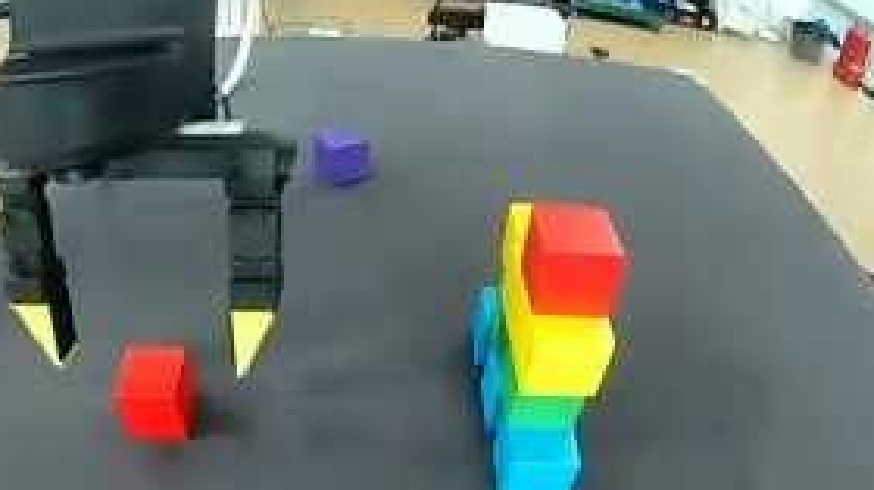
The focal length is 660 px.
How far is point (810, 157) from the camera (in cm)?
254.8
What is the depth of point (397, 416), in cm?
31.4
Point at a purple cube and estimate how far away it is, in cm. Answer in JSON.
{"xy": [341, 148], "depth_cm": 44.1}
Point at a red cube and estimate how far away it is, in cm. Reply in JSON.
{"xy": [154, 388], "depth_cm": 27.0}
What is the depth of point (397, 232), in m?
0.422
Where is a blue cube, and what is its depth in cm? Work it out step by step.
Pixel: (535, 460)
Endpoints: (494, 465), (579, 465)
Apparent span = 579 − 494 = 85 px
Actual span ≈ 3.5 cm
Depth = focal length × actual span / apparent span = 660 × 3.5 / 85 = 27.2 cm
